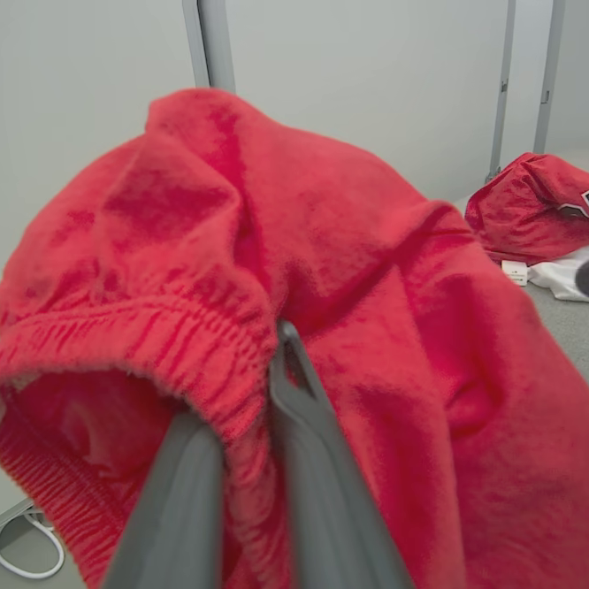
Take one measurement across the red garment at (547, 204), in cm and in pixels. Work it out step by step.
True span ≈ 12.2 cm
Edge pixels: (534, 153), (561, 256)
Span in pixels = √((561 - 534)² + (256 - 153)²) = 106 px
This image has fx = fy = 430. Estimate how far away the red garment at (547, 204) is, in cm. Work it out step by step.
Depth = focal length · true span / span in pixels = 430 · 12.2 / 106 = 49.5 cm
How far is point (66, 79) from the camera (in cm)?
55.1
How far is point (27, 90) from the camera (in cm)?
52.5
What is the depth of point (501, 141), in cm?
145.0
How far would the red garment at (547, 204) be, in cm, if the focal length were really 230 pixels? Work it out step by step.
Depth = focal length · true span / span in pixels = 230 · 12.2 / 106 = 26.5 cm
